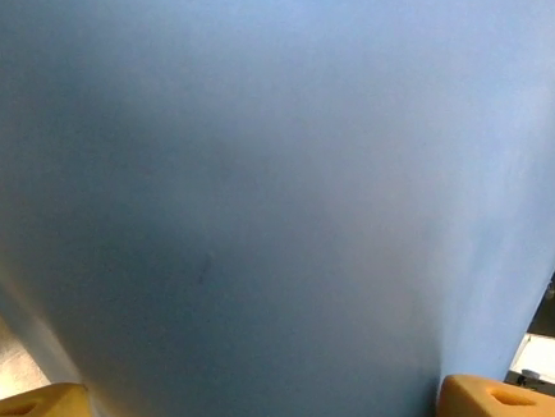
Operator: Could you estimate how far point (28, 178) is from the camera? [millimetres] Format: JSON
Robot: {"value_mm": 74}
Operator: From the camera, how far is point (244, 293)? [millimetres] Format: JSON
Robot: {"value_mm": 79}
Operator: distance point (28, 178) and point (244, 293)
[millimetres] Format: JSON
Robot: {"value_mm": 38}
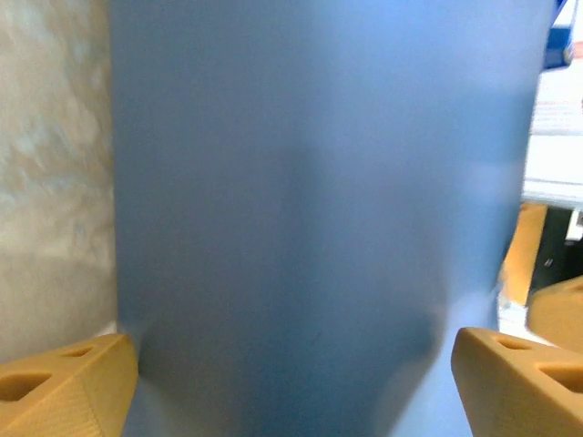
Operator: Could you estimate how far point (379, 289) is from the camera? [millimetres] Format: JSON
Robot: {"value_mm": 93}
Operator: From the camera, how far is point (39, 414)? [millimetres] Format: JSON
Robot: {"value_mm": 61}
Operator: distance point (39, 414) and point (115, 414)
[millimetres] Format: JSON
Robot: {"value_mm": 28}
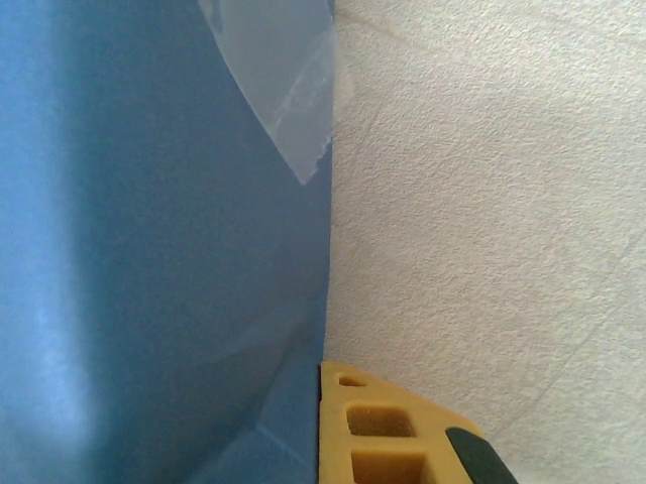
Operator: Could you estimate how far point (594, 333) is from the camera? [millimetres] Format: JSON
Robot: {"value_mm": 83}
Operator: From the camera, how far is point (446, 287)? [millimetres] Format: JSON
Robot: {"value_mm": 90}
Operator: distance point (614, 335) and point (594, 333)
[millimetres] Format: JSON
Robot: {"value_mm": 4}
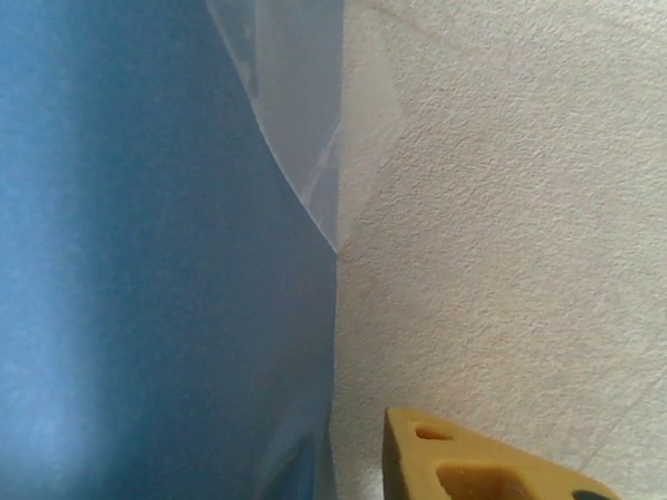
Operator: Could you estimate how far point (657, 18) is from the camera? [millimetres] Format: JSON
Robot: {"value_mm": 81}
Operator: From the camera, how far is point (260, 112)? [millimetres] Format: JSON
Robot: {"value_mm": 89}
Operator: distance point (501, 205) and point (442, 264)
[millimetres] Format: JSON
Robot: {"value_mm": 15}
